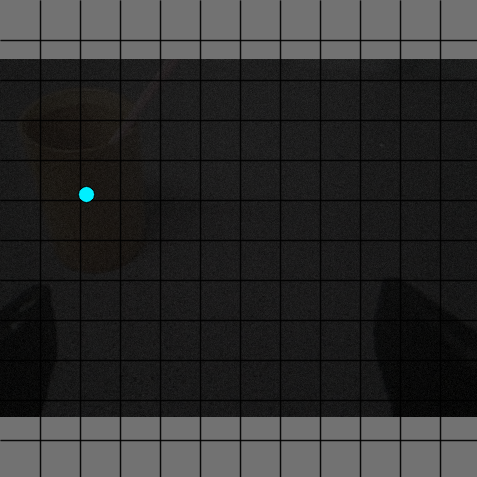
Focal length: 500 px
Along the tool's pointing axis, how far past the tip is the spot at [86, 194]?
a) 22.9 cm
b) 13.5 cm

a

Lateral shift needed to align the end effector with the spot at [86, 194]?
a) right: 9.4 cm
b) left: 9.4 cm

b

